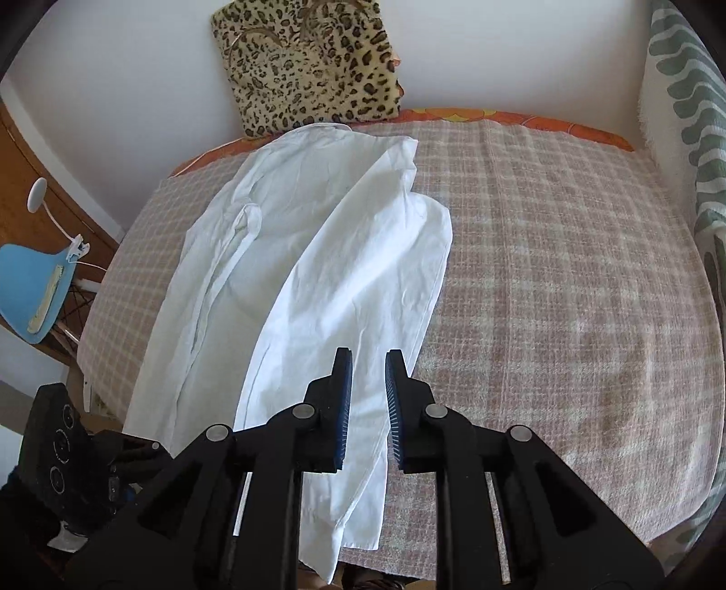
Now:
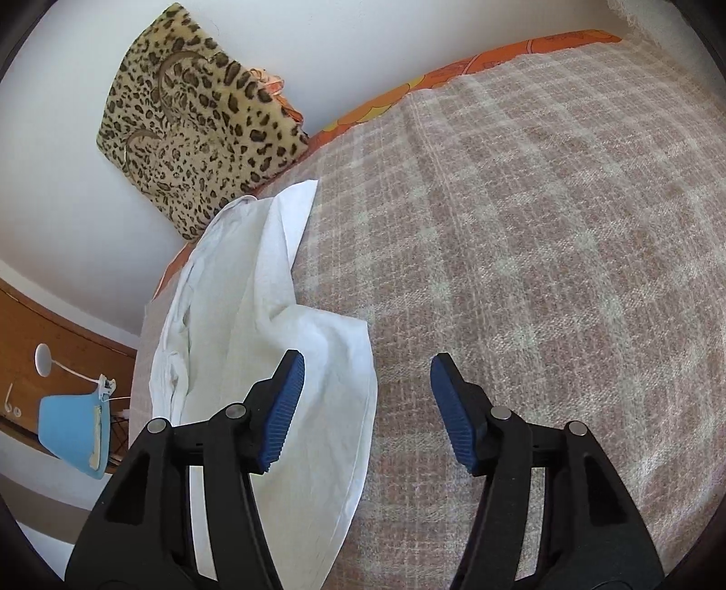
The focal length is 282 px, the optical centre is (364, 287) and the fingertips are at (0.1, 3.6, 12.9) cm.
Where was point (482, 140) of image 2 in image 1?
[522, 166]
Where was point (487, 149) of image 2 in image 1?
[524, 173]
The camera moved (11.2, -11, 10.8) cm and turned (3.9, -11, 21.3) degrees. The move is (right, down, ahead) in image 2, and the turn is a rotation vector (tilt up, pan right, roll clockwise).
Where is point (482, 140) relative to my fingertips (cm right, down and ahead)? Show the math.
Same point in image 1: (522, 166)
Lens distortion: too large to triangulate
Depth by eye ≈ 17.2 cm
Right of the camera ≈ 8.6 cm
Down from the camera ≈ -10.7 cm
From the fingertips = (right, down, depth) − fingertips = (8.6, -10.7, 17.2) − (0.1, 3.6, 12.9) = (8.5, -14.3, 4.3) cm
Between the fingers? no
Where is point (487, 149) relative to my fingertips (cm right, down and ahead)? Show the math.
Same point in image 1: (524, 173)
Lens distortion: too large to triangulate
Depth by eye ≈ 16.8 cm
Right of the camera ≈ 8.7 cm
Down from the camera ≈ -9.7 cm
From the fingertips = (right, down, depth) − fingertips = (8.7, -9.7, 16.8) − (0.1, 3.6, 12.9) = (8.6, -13.3, 3.9) cm
Between the fingers? no
